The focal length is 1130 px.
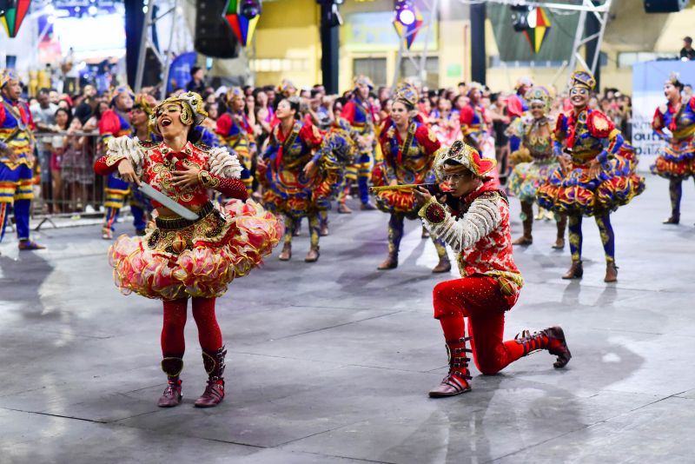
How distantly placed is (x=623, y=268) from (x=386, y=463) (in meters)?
6.74

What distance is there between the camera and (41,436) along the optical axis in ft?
18.8

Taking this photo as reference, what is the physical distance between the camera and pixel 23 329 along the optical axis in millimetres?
8750

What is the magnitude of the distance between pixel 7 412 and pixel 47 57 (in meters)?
25.8

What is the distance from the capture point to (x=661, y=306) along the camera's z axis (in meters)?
9.22

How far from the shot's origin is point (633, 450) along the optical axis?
5.28 m

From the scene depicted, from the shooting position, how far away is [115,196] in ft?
48.3

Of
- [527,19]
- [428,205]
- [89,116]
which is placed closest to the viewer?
[428,205]

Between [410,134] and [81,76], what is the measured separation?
64.8ft

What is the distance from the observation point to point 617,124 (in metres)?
26.6

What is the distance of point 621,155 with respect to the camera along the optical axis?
10172mm

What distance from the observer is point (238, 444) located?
555cm

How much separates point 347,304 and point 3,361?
3127 millimetres

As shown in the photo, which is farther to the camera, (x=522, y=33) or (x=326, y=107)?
(x=522, y=33)

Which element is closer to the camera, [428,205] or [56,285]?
[428,205]

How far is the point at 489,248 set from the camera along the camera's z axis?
261 inches

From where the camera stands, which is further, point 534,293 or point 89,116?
point 89,116

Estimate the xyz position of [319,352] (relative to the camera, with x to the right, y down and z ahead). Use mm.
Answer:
(-194, 825, 7730)

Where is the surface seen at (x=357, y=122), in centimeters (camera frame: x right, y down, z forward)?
(16, -178, 1827)

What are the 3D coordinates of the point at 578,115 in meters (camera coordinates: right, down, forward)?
(2.10, -1.06, 10.27)

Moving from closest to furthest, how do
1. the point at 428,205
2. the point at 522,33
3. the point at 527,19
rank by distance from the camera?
the point at 428,205 < the point at 527,19 < the point at 522,33

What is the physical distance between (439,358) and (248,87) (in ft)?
42.8

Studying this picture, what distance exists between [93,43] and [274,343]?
25118 millimetres
